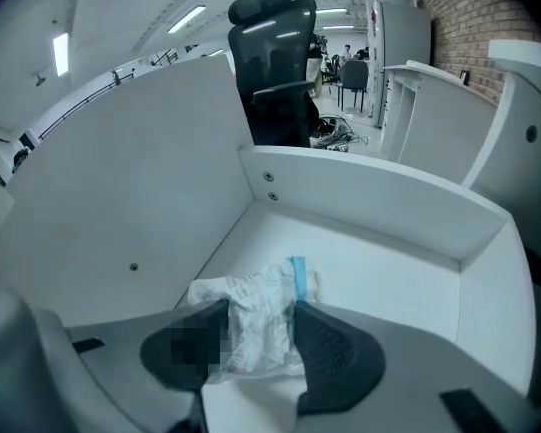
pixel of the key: no key in this image
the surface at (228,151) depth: 148 mm
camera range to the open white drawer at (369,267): 132 mm
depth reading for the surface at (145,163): 82 mm
